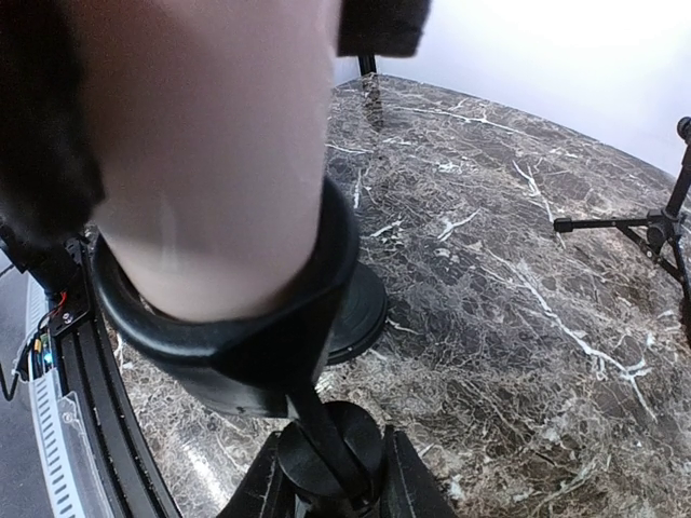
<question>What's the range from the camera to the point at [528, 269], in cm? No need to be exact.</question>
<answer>32cm</answer>
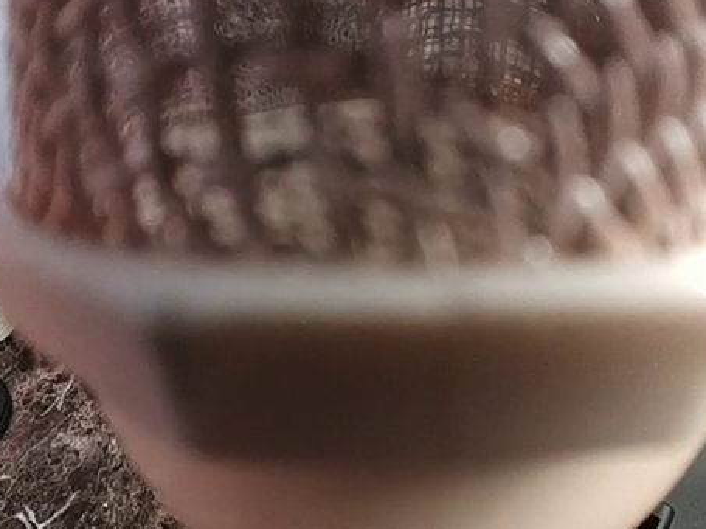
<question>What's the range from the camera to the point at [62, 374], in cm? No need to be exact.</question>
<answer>45cm</answer>
